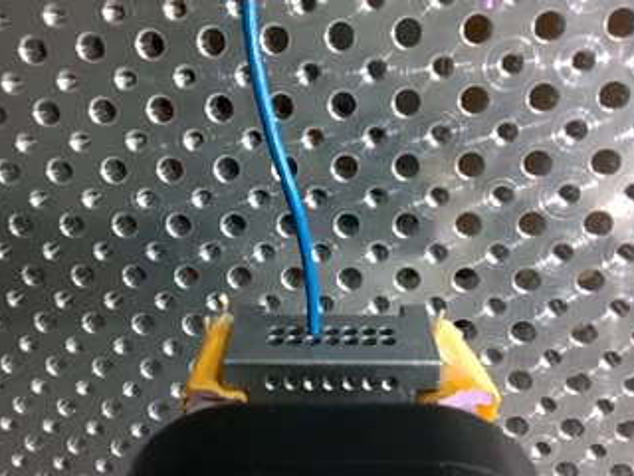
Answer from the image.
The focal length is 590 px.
Prompt: What's the depth of the dark connector @ <331, 352> in this frame in inches?
Response: roughly 4.6 inches

Prompt: the depth at pixel <551, 48> in inches?
Response: roughly 6.9 inches

Prompt: Depth-wise, pixel <341, 381> or pixel <62, 106>: which comes first?
Response: pixel <341, 381>

Prompt: Tell me the distance from the viewpoint to pixel <238, 96>. Measure in inches.
Response: roughly 7.6 inches

